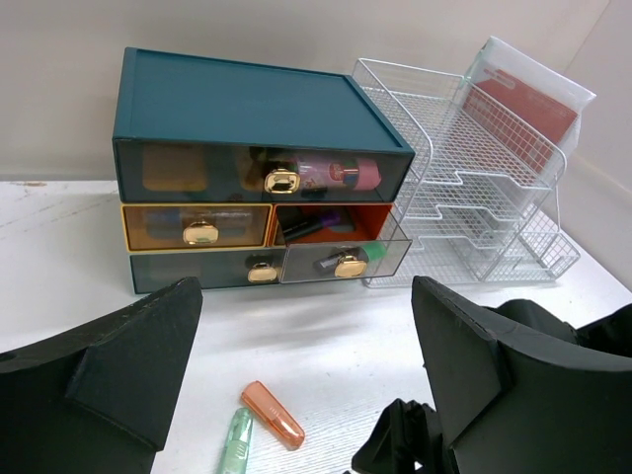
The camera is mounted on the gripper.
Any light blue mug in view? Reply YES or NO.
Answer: NO
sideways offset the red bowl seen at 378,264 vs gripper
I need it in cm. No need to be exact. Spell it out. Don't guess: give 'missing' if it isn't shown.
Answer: missing
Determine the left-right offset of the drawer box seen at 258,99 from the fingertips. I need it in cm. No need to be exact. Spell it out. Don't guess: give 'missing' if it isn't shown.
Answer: Seven centimetres left
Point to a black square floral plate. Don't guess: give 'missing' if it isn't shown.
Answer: missing
